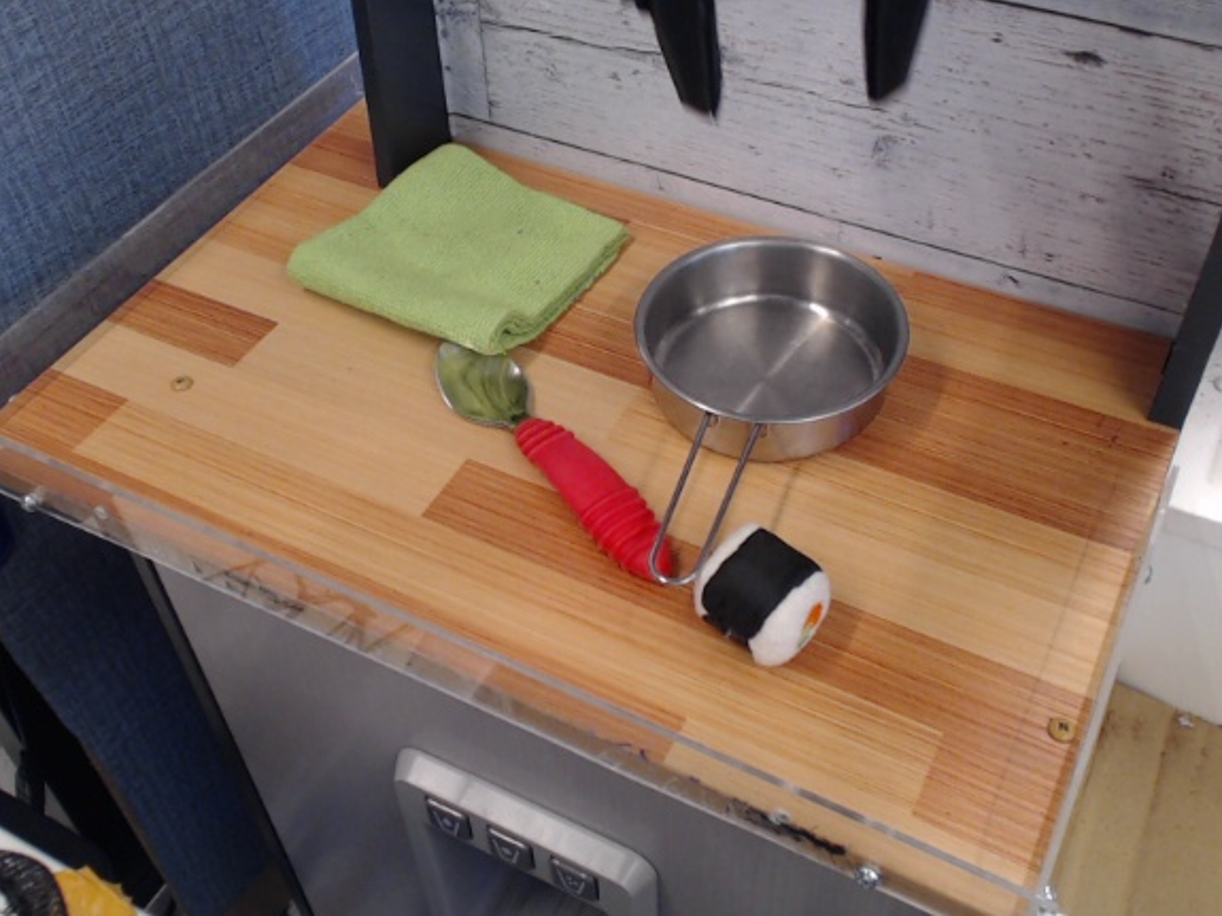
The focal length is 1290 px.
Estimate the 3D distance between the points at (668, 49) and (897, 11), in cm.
6.8
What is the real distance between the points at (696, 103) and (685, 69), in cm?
1.3
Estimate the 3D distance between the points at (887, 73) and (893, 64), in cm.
0.3
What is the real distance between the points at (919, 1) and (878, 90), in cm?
3.2
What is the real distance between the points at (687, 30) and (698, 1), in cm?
1.0
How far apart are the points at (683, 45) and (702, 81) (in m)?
0.014
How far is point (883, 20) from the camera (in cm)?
37.5
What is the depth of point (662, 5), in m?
0.376
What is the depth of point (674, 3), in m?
0.375
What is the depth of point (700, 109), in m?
0.404
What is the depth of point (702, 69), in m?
0.392
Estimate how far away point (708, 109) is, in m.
0.404
